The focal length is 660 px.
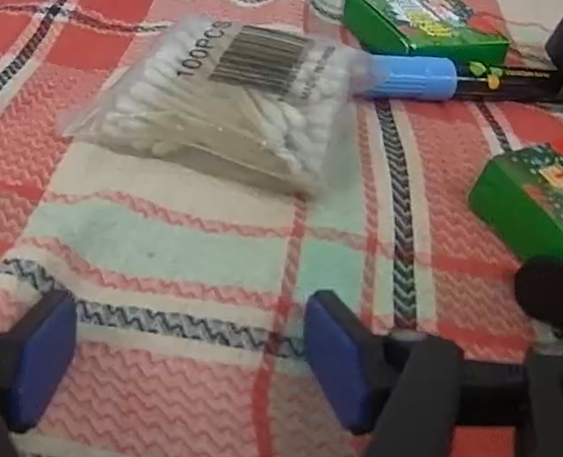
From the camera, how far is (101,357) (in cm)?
14.7

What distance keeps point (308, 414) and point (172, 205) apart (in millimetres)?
79

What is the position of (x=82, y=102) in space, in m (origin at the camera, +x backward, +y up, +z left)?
(-0.226, 0.045, 0.072)

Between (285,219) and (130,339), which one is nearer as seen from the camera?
(130,339)

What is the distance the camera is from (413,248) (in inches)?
7.63

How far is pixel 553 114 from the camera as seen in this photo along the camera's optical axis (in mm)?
280

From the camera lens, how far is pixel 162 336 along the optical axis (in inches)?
6.11

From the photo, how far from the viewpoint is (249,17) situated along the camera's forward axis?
28.9 cm

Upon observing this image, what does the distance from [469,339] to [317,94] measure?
90 millimetres

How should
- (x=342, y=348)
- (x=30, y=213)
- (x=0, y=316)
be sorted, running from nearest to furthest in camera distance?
(x=342, y=348) < (x=0, y=316) < (x=30, y=213)

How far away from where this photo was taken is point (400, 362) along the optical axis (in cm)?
10.4

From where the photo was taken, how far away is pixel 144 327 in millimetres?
156

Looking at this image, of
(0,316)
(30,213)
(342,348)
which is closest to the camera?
(342,348)

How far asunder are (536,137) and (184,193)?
0.500 feet

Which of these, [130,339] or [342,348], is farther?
[130,339]

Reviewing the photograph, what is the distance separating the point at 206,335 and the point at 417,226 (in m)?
0.079

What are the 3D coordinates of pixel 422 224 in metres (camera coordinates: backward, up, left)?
(-0.202, 0.001, -0.044)

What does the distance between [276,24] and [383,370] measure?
0.215 m

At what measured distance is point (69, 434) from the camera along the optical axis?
129mm

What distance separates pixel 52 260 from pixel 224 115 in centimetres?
6.9

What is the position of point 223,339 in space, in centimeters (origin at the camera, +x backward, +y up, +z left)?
(-15.8, -2.7, 1.4)

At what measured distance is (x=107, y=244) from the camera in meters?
0.176

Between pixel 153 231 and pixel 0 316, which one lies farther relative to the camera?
pixel 153 231
